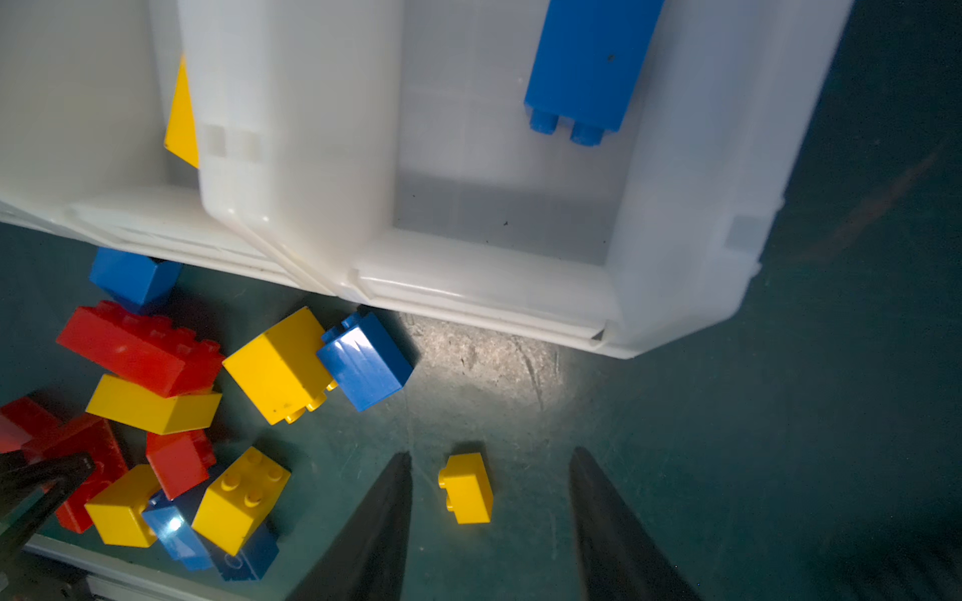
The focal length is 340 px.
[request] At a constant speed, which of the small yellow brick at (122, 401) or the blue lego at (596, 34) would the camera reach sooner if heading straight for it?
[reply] the blue lego
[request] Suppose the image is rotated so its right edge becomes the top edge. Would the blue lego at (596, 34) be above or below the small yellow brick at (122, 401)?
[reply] above
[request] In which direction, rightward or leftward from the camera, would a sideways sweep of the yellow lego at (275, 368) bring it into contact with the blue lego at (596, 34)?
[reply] rightward
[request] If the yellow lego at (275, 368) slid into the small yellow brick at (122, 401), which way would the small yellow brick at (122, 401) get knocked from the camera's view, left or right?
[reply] left
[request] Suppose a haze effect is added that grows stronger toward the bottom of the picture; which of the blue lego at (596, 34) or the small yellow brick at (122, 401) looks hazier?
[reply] the small yellow brick
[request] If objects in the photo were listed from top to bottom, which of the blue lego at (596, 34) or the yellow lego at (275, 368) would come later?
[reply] the yellow lego
